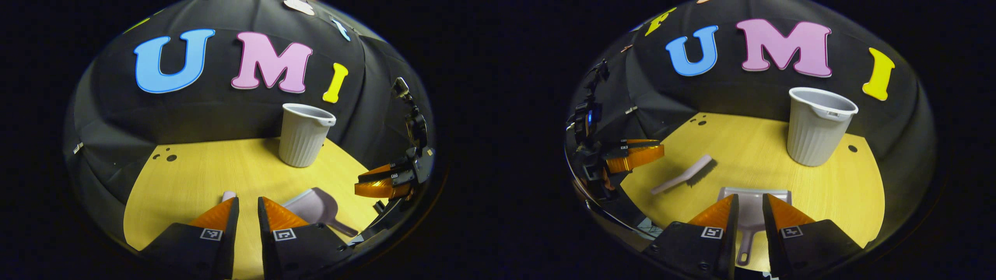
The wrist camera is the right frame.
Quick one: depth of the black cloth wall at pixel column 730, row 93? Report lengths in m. Around 0.548 m.
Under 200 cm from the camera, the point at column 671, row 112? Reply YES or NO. YES
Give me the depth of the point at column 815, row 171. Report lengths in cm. Roughly 38.4 cm from the viewpoint.
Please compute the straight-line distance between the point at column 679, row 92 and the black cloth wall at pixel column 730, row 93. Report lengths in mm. Around 348 mm.
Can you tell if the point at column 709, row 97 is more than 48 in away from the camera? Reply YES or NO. NO
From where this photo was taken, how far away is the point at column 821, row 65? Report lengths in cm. About 28.9 cm.
